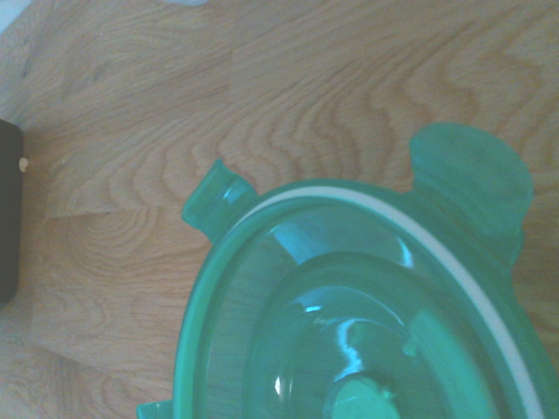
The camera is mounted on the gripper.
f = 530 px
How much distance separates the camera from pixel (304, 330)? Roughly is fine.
21 centimetres
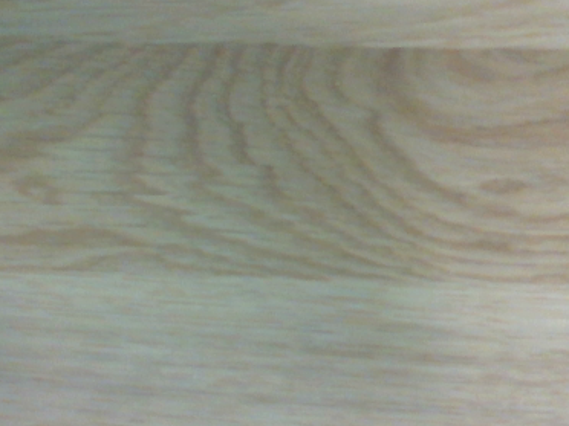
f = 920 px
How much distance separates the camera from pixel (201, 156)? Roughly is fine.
21 centimetres
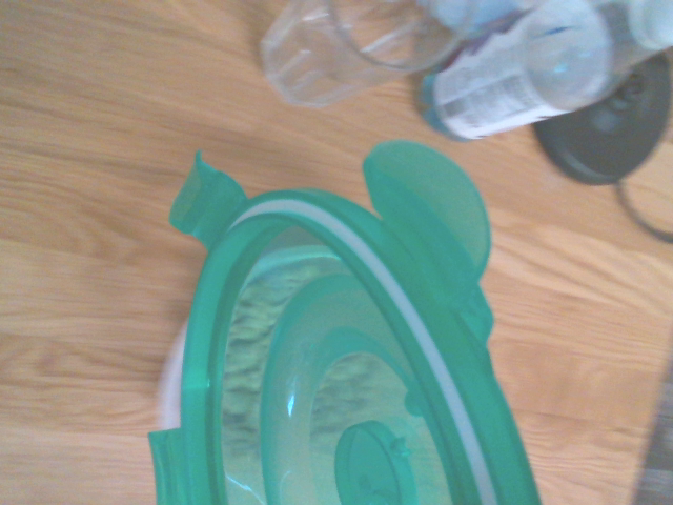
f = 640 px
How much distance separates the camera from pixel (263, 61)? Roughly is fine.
41 centimetres
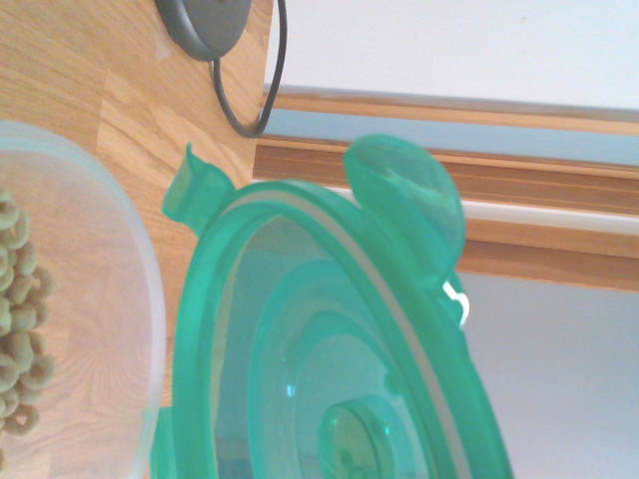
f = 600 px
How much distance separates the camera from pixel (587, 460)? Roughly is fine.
179 centimetres
